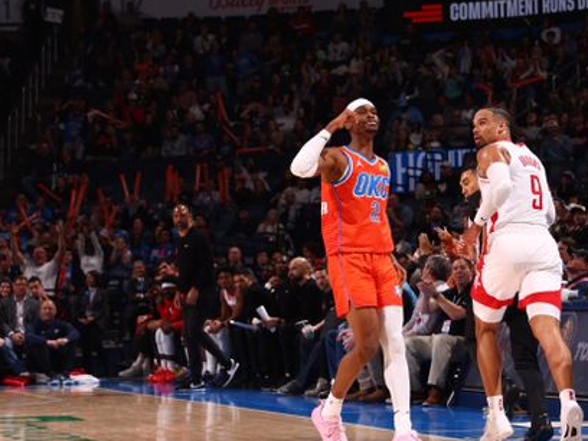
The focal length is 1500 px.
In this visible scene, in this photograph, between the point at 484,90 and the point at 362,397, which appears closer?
the point at 362,397

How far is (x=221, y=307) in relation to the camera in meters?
21.2

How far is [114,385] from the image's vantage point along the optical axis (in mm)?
20512

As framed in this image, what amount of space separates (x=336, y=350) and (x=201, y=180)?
11.0 m

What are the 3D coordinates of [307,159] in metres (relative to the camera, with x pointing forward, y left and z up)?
(9.81, -0.09, 0.40)

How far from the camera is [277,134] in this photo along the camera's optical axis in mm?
28292

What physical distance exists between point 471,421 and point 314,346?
4914 mm

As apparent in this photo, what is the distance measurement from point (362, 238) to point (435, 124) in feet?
54.0

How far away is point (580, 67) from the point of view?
26610mm

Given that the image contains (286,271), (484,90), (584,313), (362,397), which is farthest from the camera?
(484,90)

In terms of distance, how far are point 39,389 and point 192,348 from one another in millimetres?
2276

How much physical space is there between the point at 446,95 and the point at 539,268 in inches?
702

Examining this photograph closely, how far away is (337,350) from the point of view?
17224 millimetres

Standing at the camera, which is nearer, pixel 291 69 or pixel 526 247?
pixel 526 247

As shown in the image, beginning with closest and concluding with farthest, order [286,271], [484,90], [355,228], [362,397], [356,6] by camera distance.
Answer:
[355,228], [362,397], [286,271], [484,90], [356,6]

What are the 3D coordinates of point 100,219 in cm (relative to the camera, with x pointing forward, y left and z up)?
(2658, 342, 1)

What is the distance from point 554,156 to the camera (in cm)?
2310

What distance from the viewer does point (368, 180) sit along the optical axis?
33.2ft

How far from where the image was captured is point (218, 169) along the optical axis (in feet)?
91.5

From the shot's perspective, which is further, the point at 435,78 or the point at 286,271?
the point at 435,78

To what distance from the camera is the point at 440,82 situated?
28.1m

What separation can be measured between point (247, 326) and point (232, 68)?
39.8 feet

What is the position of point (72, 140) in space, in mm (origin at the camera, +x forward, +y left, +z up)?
(29452, 4328, 1565)
